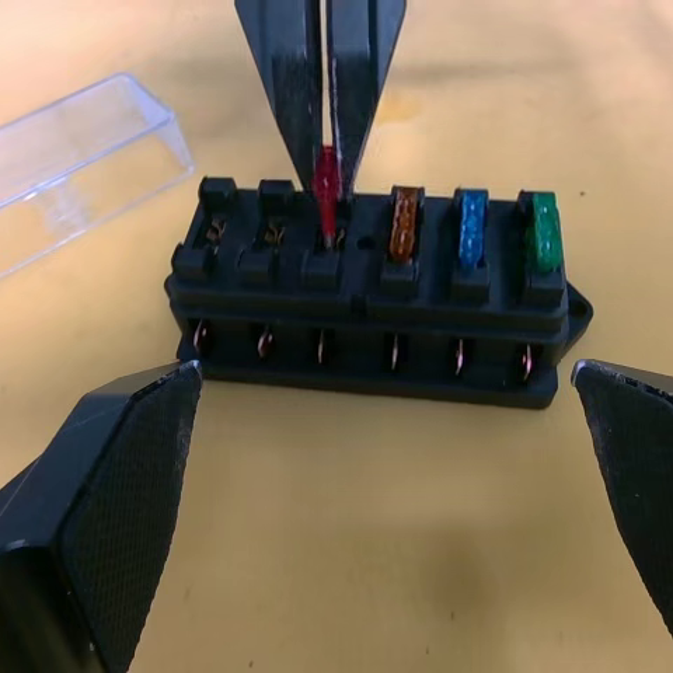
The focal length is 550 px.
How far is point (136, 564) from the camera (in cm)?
7.3
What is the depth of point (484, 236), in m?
0.132
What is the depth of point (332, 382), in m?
0.139
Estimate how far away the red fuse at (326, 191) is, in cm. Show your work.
Real size ≈ 2.3 cm
Opposite edges: (326, 146), (326, 247)
Size in the image = 247 − 146 = 101 px
Depth = focal length × real size / size in the image = 550 × 2.3 / 101 = 12.5 cm
